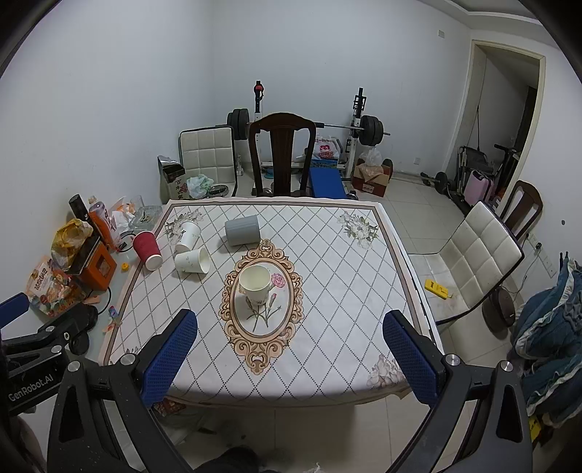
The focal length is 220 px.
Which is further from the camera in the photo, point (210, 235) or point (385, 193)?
point (385, 193)

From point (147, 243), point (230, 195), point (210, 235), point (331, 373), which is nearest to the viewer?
point (331, 373)

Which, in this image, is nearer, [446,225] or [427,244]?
[427,244]

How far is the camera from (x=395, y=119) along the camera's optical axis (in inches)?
82.99

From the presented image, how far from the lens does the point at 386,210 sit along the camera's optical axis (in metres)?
2.12

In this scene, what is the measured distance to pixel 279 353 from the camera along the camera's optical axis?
1.551ft

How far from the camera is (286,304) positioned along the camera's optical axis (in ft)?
1.86

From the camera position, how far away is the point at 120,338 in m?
0.45

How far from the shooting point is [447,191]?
2.43m

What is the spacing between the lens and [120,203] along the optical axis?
748 millimetres

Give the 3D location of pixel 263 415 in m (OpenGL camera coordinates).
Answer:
(-0.128, -0.838, -0.879)

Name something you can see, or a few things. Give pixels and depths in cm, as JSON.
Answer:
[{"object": "dark wooden chair", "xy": [282, 152], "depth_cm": 134.5}, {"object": "red cup", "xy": [147, 245], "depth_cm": 59.7}, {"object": "white padded chair", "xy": [477, 255], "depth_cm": 82.8}, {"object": "cream paper cup", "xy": [255, 283], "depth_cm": 51.0}, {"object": "grey cup", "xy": [243, 230], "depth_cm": 65.6}]

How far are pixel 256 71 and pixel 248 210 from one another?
1.85 m

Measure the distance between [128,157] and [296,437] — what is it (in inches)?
62.75

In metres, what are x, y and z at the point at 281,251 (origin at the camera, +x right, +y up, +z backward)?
(-0.022, -0.016, -0.693)

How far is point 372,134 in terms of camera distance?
187.2cm

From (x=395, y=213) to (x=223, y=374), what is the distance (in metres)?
2.18

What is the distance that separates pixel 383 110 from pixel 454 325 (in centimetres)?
226.8
